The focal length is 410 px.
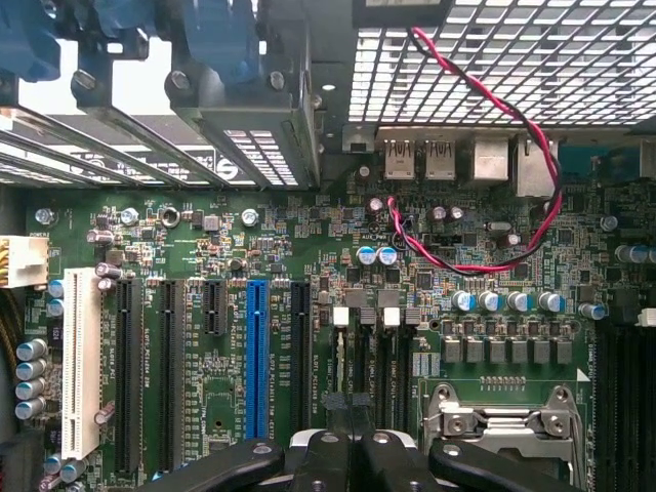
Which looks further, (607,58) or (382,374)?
(382,374)

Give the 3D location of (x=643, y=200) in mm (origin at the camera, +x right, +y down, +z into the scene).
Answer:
(153, -24, 193)

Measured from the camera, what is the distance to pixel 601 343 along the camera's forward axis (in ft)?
0.62

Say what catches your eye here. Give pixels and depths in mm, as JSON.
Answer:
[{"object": "CPU socket", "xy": [503, 432], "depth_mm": 184}, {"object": "blue slot strip", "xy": [256, 354], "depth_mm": 186}]

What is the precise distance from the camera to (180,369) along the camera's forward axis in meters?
0.19

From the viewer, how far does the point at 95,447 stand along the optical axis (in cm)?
18.9

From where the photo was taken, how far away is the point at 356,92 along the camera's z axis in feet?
0.42

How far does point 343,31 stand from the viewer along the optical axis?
0.09m

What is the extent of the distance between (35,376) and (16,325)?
26mm

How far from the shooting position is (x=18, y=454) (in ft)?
0.58

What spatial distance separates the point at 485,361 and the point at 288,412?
97 millimetres

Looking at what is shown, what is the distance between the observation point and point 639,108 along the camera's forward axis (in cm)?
13.8

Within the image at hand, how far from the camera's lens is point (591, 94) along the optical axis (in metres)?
0.13

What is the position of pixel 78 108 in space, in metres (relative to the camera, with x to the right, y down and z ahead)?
(-0.054, -0.031, 0.087)

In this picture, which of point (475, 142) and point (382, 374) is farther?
point (382, 374)

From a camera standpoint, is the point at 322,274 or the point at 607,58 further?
the point at 322,274

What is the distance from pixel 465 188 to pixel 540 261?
0.05m

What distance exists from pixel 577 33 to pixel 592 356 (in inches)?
6.29
